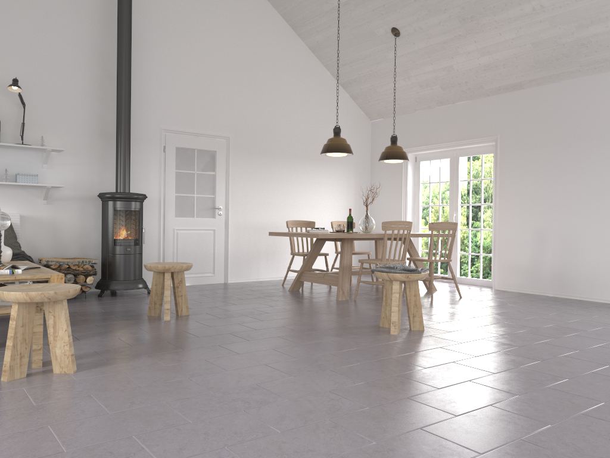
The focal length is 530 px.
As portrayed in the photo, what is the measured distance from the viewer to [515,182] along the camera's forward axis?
6.94m

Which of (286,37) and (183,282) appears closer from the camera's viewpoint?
(183,282)

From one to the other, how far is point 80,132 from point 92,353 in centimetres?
371

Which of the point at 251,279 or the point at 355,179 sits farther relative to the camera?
the point at 355,179

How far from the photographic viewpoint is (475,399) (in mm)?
2616

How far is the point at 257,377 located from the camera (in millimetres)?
2939

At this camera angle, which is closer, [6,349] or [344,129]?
[6,349]

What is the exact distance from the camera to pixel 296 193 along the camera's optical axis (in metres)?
8.20

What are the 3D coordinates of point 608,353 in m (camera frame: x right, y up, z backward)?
(2.07, -0.85, -3.61)

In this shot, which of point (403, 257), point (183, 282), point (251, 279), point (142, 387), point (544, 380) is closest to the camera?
point (142, 387)

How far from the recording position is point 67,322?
9.77 feet

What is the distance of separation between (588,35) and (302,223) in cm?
407

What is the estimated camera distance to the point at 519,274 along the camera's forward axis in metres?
6.89

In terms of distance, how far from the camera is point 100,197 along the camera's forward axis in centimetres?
604

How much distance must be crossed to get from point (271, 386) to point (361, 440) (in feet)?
2.61

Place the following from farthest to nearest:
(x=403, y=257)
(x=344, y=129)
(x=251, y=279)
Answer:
1. (x=344, y=129)
2. (x=251, y=279)
3. (x=403, y=257)

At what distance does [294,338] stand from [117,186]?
10.9 feet

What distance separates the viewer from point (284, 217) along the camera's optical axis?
8070 millimetres

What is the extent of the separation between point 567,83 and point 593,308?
8.92 feet

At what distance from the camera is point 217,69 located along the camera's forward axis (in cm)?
735

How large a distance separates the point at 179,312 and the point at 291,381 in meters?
2.22

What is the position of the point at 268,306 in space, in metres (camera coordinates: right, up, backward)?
(-0.38, -0.80, -5.41)

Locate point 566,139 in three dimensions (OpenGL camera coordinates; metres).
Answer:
(3.17, 1.08, -6.40)
